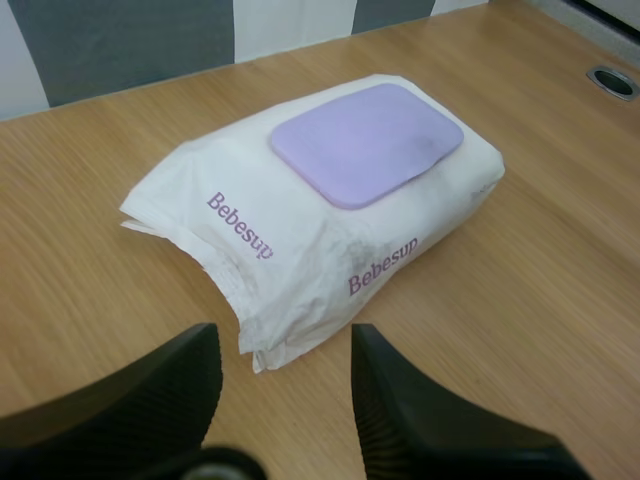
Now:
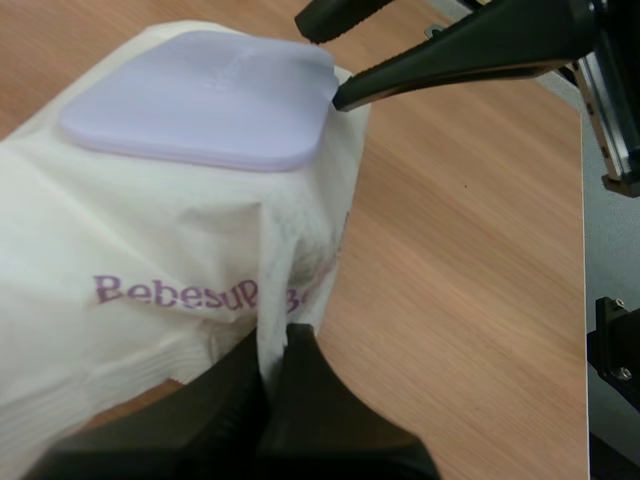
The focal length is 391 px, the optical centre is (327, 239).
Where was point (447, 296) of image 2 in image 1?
[566, 312]
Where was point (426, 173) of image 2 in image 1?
[563, 206]
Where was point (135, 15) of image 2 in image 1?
[335, 68]
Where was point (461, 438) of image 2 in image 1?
[559, 426]
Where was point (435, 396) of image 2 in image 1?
[539, 386]
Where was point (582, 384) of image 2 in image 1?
out of view
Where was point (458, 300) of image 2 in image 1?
[576, 318]
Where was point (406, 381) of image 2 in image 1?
[514, 367]
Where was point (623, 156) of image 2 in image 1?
out of view
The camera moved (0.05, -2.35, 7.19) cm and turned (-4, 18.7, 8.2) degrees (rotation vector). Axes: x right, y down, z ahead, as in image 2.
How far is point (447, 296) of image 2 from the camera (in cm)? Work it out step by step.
Match in image 1: (566, 312)
Lens distortion: small
With the camera's turn undone = (566, 312) rotated by (4, -18.7, -8.2) degrees = (419, 255)
Parallax in y = 255 - 296 = -41 px
Pixels from centre = 255 - 239 = 16 px
Depth = (focal length · move down - pixels from centre · move ahead) / parallax = (391 · (-2.35) - 16 · 7.19) / (-41) = (-918.85 - 115.04) / (-41) = -1033.89 / (-41) = 25.2 cm
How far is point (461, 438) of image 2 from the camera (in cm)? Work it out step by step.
Match in image 1: (559, 426)
Lens distortion: small
With the camera's turn undone = (559, 426) rotated by (4, -18.7, -8.2) degrees = (425, 351)
Parallax in y = 351 - 438 = -87 px
Pixels from centre = 351 - 239 = 112 px
Depth = (focal length · move down - pixels from centre · move ahead) / parallax = (391 · (-2.35) - 112 · 7.19) / (-87) = (-918.85 - 805.28) / (-87) = -1724.13 / (-87) = 19.8 cm
